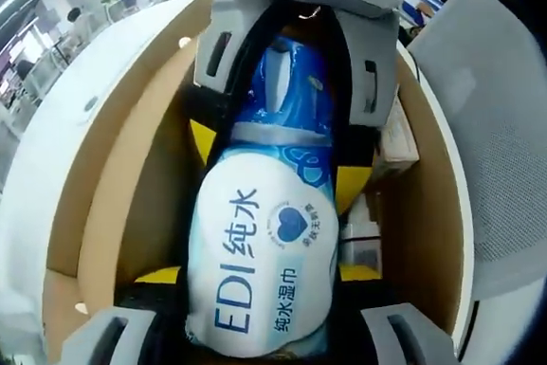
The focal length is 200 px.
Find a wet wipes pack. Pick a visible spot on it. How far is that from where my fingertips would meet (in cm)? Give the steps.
Where the fingertips would meet: pixel (249, 256), depth: about 12.4 cm
Wet wipes pack: pixel (264, 230), depth: about 9.4 cm
Ahead = object depth - fingertip depth = 9.4 - 12.4 = -3.0 cm
Right of the fingertips: about 0.8 cm
Down from the fingertips: about -2.6 cm
Distance = sqrt(ahead^2 + right^2 + down^2) = sqrt((-3.0)^2 + 0.8^2 + (-2.6)^2) = 4.0 cm
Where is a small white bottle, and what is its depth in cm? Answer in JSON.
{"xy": [359, 235], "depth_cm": 11.6}
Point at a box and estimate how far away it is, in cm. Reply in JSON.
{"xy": [132, 232], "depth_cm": 7.5}
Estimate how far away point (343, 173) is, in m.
0.102
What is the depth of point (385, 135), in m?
0.105
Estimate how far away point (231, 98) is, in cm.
10.4
